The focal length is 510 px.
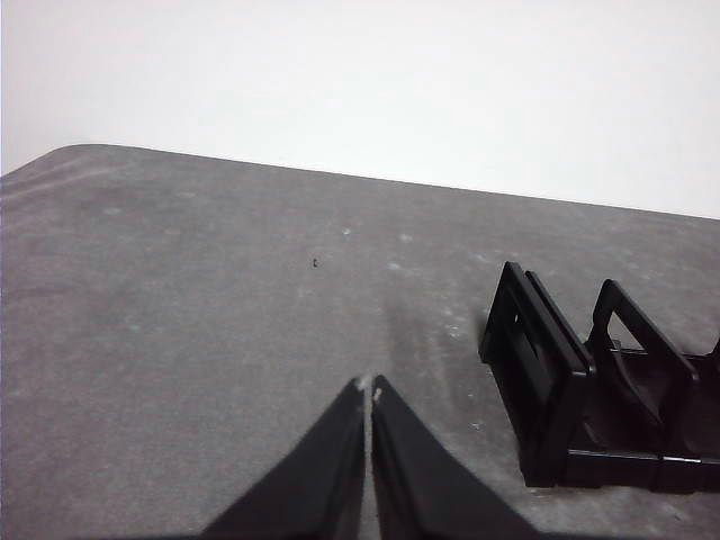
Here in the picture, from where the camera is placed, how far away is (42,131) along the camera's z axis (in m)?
0.710

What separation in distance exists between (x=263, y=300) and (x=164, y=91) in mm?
426

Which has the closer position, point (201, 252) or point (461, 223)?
point (201, 252)

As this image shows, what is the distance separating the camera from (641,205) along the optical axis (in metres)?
0.777

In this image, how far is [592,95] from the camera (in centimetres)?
69.9

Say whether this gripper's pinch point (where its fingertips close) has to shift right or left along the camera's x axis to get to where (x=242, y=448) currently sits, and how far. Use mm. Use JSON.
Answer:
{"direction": "left", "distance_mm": 70}

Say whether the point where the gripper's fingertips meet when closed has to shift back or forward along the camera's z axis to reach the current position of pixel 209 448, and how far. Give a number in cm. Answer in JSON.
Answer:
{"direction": "forward", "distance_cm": 15.4}

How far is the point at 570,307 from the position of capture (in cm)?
47.4

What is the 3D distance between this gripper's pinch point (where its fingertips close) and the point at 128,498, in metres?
0.186

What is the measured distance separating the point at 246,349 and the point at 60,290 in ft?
0.516

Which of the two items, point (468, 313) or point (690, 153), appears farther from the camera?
point (690, 153)

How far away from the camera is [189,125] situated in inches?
27.95

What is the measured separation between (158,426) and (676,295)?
0.502 metres

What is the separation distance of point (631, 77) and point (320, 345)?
59.2 centimetres

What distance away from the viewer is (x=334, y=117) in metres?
0.707

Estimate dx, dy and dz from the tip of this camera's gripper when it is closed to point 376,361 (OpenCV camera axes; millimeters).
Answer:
(5, 35, 240)

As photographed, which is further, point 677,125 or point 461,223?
point 677,125

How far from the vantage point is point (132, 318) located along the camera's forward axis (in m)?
0.370

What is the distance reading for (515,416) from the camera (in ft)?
1.055

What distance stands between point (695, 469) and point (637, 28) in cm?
58.7

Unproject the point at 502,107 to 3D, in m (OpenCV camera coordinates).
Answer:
(0.184, -0.225, 0.705)

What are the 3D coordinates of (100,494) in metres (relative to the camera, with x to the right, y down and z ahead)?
(-0.128, 0.107, 0.245)

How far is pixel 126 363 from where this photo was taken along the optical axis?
0.328 meters

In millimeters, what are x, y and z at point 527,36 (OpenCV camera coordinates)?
(204, -302, 663)

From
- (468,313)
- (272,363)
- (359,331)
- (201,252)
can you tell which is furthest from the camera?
(201,252)

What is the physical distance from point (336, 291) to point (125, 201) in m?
0.275

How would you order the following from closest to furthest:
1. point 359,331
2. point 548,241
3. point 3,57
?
1. point 359,331
2. point 548,241
3. point 3,57
